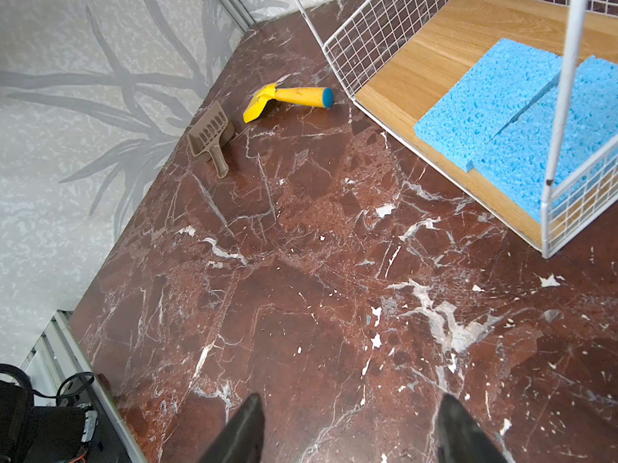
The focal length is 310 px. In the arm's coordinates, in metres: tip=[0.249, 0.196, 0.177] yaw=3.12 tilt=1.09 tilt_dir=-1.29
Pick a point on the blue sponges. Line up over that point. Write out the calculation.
Blue sponges: at (490, 105)
Spot straight below the gripper: (461, 420)
Gap right in the image ≈ 0.078 m
Gap up in the image ≈ 0.233 m
Image right, in the arm's axes = (cos(yaw), sin(yaw)) = (cos(3.12), sin(3.12)) = (-1.000, 0.022)
Image up, in the arm's axes = (-sin(yaw), cos(yaw)) = (-0.022, -1.000)
Move = gap right × image right + gap up × image up = 0.078 × (-1.000, 0.022) + 0.233 × (-0.022, -1.000) = (-0.083, -0.231) m
Goal = tip + move = (0.249, 0.196) + (-0.083, -0.231) = (0.166, -0.035) m
Length of the move = √((-0.083)² + (-0.231)²) = 0.245 m
Lined up to begin with (within 0.02 m)? 0.245 ≥ 0.02, so no
